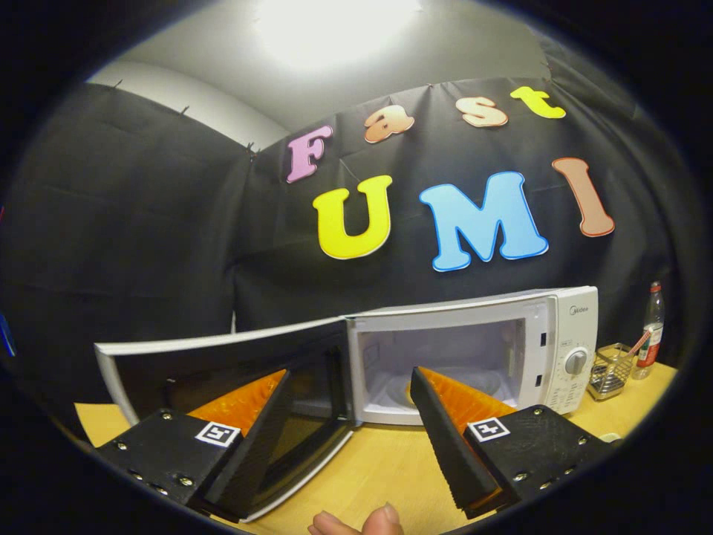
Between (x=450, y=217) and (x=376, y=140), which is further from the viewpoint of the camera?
(x=376, y=140)

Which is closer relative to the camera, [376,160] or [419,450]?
[419,450]

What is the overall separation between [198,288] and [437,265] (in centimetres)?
87.6

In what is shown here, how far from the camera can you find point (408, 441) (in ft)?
0.886

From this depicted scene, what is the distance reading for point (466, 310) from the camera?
26.1cm

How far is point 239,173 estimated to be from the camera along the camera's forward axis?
1104mm

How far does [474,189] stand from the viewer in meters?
0.619

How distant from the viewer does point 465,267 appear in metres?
0.600

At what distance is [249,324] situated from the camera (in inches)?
35.78

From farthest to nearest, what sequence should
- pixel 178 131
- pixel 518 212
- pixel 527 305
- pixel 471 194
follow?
pixel 178 131 > pixel 471 194 > pixel 518 212 > pixel 527 305

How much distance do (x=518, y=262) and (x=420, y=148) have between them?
0.530m

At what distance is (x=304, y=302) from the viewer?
0.810m

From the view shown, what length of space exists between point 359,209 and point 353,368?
60.7cm

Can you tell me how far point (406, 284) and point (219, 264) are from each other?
78.2 centimetres

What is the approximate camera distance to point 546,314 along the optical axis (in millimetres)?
228

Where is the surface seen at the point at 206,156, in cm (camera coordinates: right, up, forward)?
(-72.7, 63.8, 91.1)

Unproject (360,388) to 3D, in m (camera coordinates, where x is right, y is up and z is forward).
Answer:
(0.007, -0.202, 0.313)
